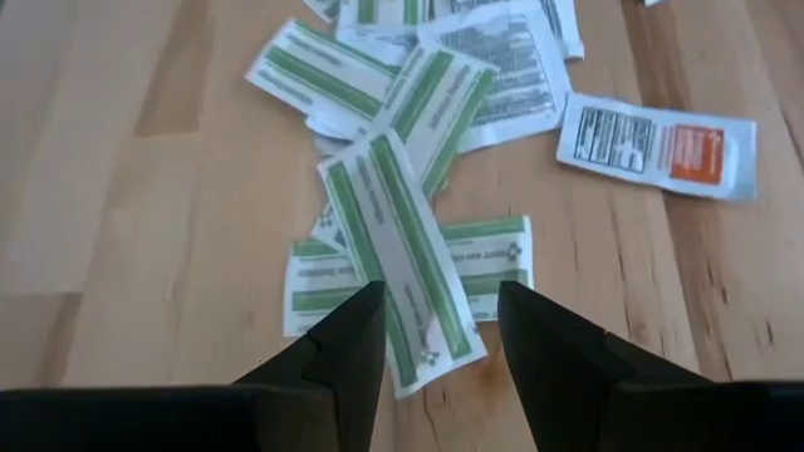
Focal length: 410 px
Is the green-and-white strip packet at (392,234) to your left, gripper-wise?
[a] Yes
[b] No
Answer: a
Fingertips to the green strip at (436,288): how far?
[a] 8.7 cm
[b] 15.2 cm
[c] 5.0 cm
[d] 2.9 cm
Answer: d
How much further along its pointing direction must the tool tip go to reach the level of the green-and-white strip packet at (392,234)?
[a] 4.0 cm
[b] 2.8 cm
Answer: a
